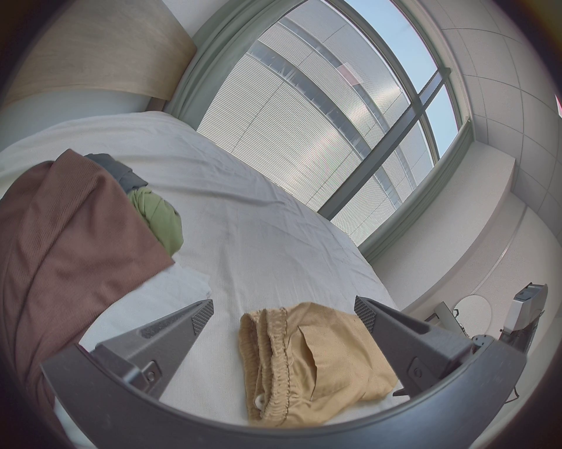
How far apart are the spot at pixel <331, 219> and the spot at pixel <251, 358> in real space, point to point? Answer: About 147.0 centimeters
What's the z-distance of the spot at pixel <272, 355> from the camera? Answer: About 14.0 centimeters
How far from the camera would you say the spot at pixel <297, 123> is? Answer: About 101.3 centimeters
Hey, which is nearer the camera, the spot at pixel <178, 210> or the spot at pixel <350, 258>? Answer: The spot at pixel <178, 210>
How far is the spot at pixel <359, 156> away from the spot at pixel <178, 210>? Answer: About 151.5 centimeters
